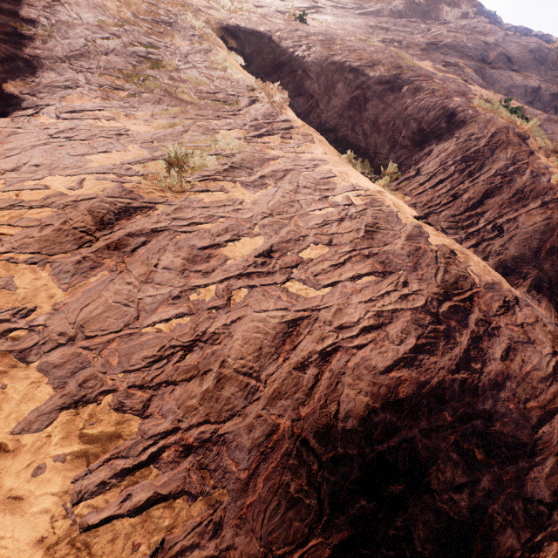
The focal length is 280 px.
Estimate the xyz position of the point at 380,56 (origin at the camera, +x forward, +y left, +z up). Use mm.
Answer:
(11352, -4133, 9064)

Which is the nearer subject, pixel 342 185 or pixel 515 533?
pixel 515 533

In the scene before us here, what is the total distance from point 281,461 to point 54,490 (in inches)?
81.1

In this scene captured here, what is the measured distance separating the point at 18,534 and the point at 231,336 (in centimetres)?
235

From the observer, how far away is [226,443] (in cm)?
295

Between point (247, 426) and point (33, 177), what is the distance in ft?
16.0

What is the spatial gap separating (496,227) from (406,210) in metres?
3.44

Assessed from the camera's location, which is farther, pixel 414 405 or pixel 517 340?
pixel 517 340

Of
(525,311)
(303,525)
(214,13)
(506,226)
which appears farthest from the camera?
(214,13)

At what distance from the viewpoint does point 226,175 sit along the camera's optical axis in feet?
18.3

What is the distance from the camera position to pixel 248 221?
4.83m

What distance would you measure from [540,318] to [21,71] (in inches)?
423

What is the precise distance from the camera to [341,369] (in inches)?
137

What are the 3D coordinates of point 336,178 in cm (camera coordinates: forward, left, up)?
(640, -131, 231)

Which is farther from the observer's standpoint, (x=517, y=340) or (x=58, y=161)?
(x=58, y=161)

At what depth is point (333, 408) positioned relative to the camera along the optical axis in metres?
3.28

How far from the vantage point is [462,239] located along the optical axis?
23.9 ft

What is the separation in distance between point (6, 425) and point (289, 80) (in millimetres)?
12207

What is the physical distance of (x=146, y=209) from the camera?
4441 millimetres

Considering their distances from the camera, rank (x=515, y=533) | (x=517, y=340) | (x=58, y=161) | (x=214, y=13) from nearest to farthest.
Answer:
1. (x=515, y=533)
2. (x=517, y=340)
3. (x=58, y=161)
4. (x=214, y=13)

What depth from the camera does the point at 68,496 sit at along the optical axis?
7.98 feet

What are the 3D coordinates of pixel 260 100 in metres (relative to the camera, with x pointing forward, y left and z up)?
(7.97, 0.54, 5.10)

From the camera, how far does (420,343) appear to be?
3688 mm
